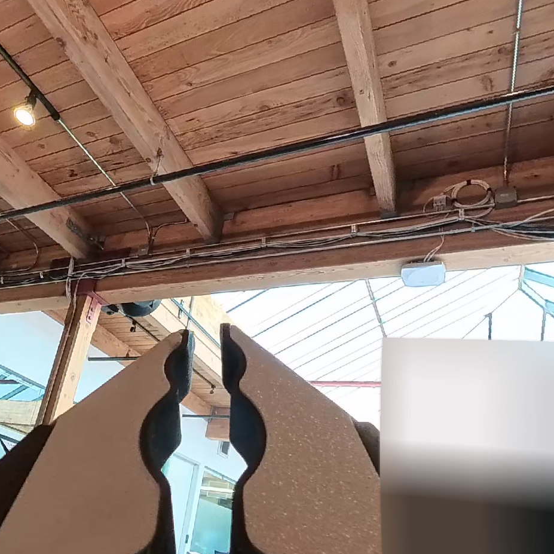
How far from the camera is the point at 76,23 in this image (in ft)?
8.082

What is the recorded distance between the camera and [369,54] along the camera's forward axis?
7.995 feet

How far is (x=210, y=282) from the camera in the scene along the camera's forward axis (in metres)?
3.596

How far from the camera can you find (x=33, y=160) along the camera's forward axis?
3.524 meters

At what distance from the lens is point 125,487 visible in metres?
0.073

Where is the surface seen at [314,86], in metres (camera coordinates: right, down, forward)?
(0.167, -0.965, 2.880)

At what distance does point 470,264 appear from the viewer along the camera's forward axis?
309.8 centimetres

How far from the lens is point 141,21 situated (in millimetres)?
2638

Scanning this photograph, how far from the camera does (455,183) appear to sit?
3245mm

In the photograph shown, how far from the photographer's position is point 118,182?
3629mm

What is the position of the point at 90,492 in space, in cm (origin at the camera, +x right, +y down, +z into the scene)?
(-3.1, 3.5, 7.1)
